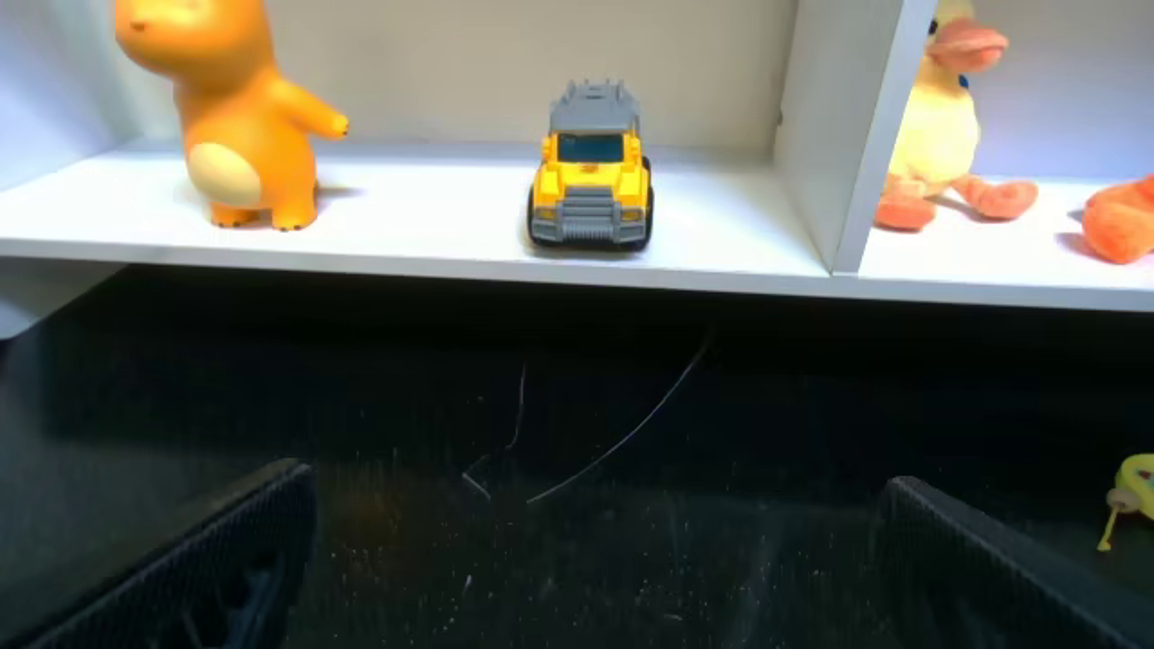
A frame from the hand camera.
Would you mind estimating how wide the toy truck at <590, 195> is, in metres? approx. 0.052 metres
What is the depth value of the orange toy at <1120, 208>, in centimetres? approx. 27.7 centimetres
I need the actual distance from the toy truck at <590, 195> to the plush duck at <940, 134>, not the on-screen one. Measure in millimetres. approx. 203 millimetres
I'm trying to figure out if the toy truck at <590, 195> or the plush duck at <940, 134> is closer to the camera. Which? the toy truck
